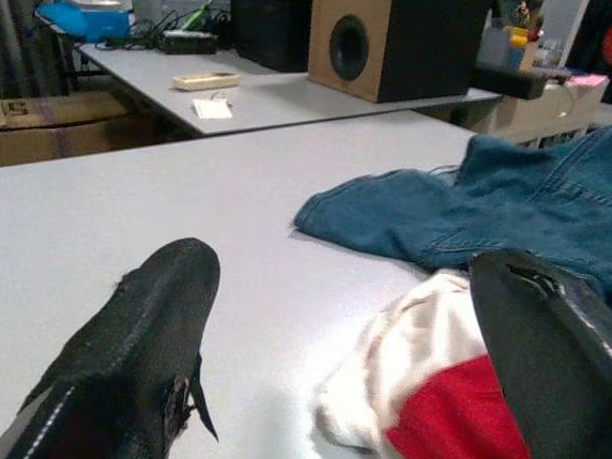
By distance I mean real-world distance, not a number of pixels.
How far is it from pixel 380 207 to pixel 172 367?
32.7 centimetres

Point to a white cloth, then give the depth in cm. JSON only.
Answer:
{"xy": [411, 371], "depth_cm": 20.4}

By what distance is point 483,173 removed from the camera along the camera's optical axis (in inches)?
17.27

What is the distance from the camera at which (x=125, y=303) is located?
0.069 meters

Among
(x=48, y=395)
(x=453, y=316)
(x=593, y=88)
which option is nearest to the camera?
(x=48, y=395)

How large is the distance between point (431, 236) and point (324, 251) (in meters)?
0.085

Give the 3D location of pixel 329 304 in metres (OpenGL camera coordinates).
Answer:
(0.016, -0.050, -0.292)

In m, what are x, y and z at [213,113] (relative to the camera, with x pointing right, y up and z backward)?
(-0.137, 0.171, -0.649)

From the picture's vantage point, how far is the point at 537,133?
110.9cm

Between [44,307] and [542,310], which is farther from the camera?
[44,307]

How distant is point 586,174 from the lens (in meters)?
0.363

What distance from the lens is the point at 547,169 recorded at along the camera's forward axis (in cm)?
38.3

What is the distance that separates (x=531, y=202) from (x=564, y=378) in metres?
0.342

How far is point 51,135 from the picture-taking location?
3.387 ft

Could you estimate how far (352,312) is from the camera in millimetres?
287

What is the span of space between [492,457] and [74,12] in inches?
50.17

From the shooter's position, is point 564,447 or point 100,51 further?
point 100,51

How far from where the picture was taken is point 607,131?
372mm
